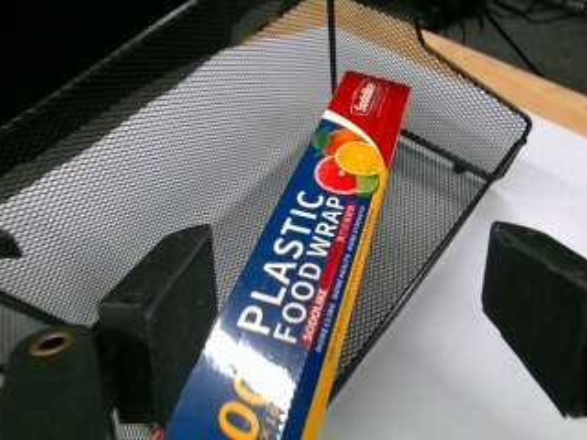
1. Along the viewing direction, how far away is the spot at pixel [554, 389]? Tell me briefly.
7.2 cm.
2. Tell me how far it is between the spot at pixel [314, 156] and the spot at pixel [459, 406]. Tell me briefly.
Roughly 17.8 cm in a straight line.
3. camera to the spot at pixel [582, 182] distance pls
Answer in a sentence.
That's 31.3 cm.
